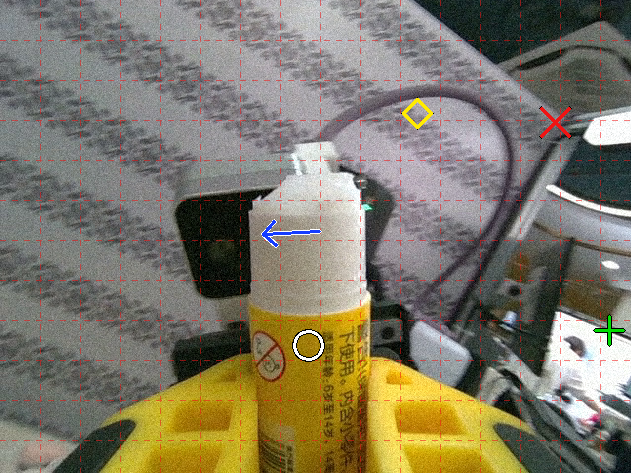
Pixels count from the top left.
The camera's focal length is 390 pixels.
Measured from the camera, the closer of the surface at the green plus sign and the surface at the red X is the surface at the red X.
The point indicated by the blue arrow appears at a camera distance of 75mm.
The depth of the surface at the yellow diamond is 725mm.
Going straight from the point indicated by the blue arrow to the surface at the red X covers 900mm.
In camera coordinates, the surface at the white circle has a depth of 72mm.
